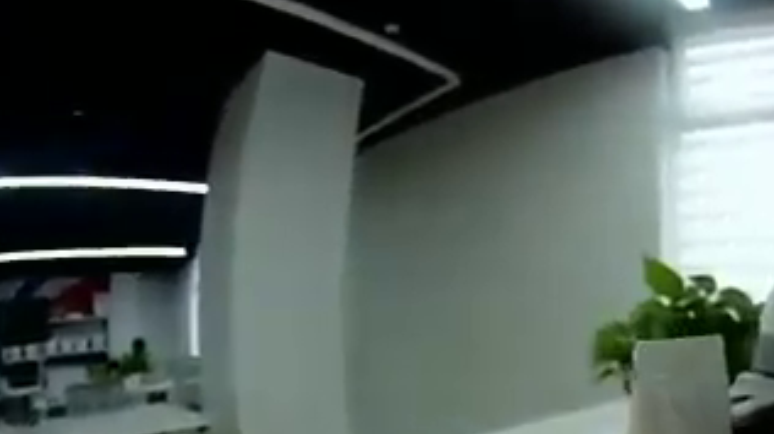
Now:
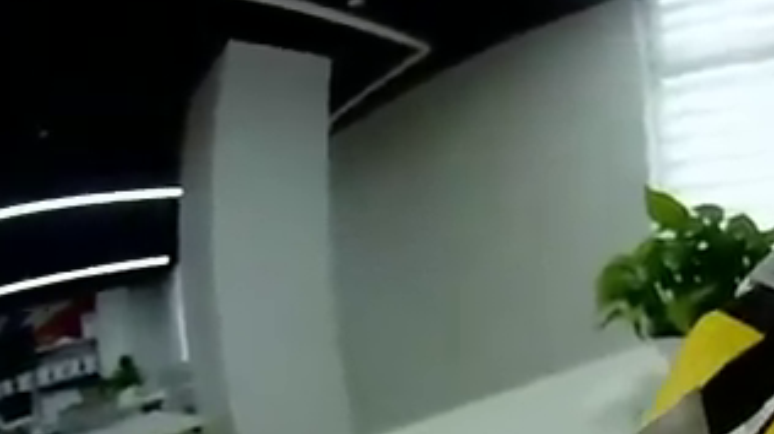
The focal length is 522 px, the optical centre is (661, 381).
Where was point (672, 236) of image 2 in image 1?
[665, 303]
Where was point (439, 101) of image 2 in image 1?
[465, 132]
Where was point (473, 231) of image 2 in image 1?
[487, 265]
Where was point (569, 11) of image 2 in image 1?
[598, 57]
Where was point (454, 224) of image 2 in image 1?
[469, 255]
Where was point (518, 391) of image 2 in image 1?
[514, 430]
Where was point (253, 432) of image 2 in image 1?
[254, 433]
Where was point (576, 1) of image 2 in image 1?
[606, 48]
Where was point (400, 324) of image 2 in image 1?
[408, 347]
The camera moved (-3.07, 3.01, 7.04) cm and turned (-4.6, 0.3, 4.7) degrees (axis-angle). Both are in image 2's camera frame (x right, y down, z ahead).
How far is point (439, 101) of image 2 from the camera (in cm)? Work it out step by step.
Match in image 1: (465, 132)
Lens distortion: too large to triangulate
Estimated depth ≈ 274.9 cm
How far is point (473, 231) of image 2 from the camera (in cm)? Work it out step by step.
Match in image 1: (487, 265)
Lens distortion: too large to triangulate
Estimated depth ≈ 278.7 cm
